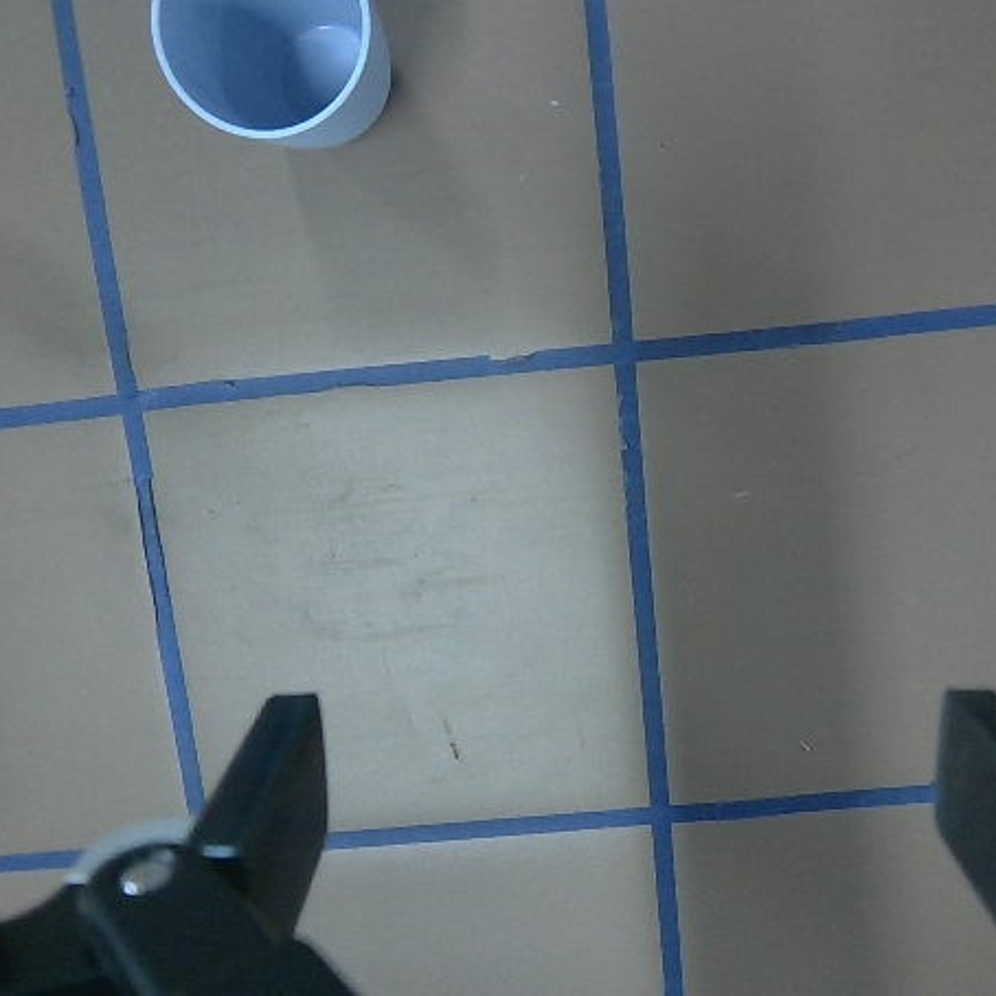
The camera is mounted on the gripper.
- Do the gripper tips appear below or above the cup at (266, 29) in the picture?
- The gripper tips appear below the cup at (266, 29) in the picture.
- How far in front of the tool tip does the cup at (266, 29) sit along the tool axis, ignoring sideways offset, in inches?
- 12.7 inches or so.
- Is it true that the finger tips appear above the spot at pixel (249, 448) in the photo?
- No.
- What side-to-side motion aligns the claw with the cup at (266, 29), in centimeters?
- 14.4 centimeters to the left.
